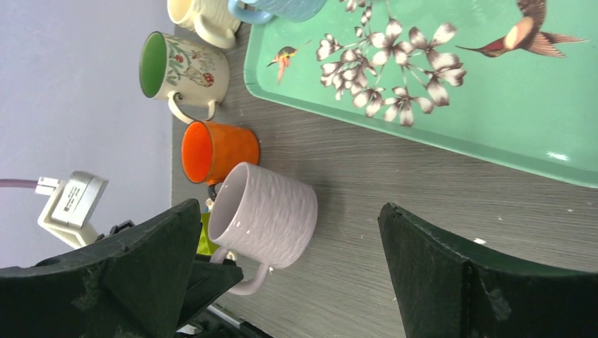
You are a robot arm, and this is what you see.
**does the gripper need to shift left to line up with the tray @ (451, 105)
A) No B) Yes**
A

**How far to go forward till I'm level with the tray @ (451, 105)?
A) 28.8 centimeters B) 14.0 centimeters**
B

